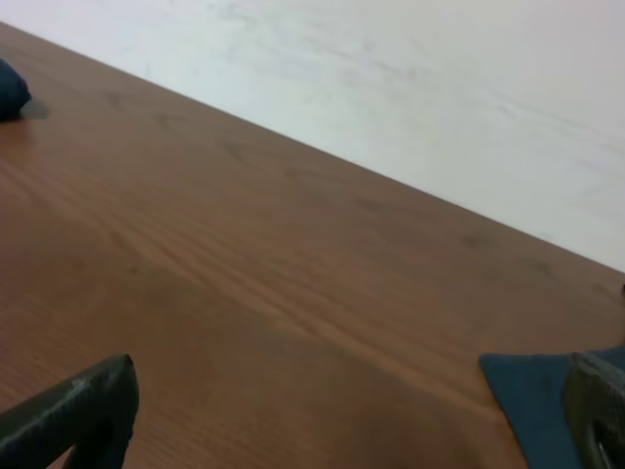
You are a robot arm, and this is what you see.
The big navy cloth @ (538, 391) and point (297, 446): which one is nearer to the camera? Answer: point (297, 446)
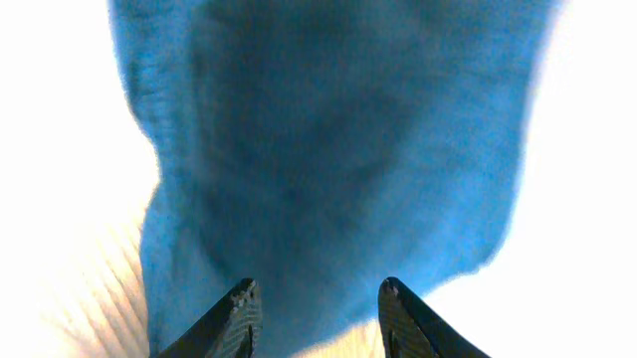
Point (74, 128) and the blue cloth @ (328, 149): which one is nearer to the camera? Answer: point (74, 128)
